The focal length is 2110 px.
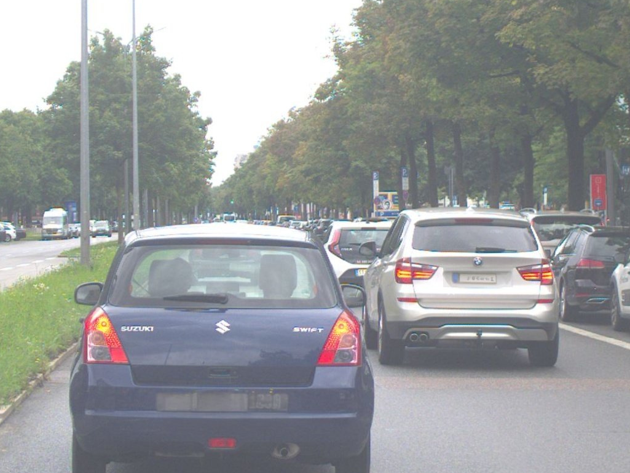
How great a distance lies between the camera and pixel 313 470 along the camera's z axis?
11.0m

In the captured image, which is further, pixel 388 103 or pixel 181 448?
pixel 388 103

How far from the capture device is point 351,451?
427 inches

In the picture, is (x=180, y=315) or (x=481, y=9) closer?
(x=180, y=315)

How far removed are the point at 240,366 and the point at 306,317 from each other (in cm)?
44

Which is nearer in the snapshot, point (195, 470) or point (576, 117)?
point (195, 470)

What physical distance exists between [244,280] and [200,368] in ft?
1.67

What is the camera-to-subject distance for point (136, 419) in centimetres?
1078

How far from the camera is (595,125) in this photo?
4912 cm

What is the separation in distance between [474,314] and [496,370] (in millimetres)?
1096

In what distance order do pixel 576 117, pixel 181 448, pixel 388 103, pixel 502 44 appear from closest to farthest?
pixel 181 448 < pixel 502 44 < pixel 576 117 < pixel 388 103

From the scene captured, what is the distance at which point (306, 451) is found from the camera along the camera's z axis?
1080 centimetres

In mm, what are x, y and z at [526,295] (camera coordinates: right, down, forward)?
(2088, 580, 20883)

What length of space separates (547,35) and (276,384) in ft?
101

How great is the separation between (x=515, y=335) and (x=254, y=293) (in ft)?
33.1

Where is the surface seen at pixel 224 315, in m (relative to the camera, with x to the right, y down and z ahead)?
(-0.47, 0.41, 10.95)

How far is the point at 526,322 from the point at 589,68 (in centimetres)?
2307

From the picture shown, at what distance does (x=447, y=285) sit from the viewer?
2095 cm

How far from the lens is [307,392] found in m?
10.9

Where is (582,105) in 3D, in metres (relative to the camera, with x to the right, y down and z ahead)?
(6.27, -3.05, 49.59)

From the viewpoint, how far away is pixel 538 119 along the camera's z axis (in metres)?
56.6

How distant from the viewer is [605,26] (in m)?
35.1

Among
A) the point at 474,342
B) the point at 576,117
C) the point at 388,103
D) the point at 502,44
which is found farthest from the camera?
the point at 388,103
